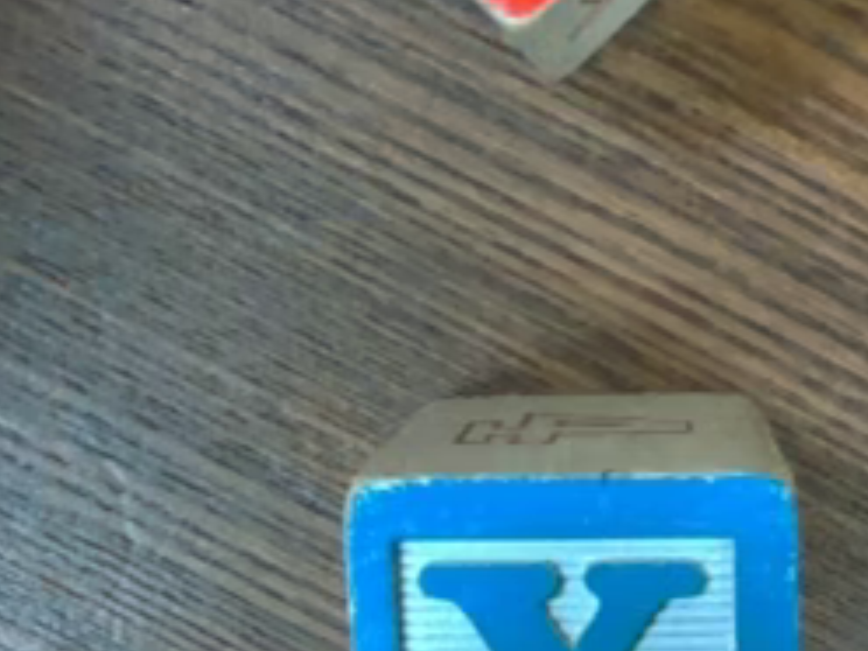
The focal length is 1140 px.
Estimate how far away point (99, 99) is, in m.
0.103
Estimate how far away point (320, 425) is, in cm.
10.5
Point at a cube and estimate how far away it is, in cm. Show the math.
Position in the image: (568, 523)
Edge pixels: (355, 645), (796, 645)
Span in the image = 796 - 355 = 441 px
Actual span ≈ 3.1 cm
Depth = focal length * actual span / span in the image = 1140 * 3.1 / 441 = 8.0 cm
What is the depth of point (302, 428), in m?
0.105
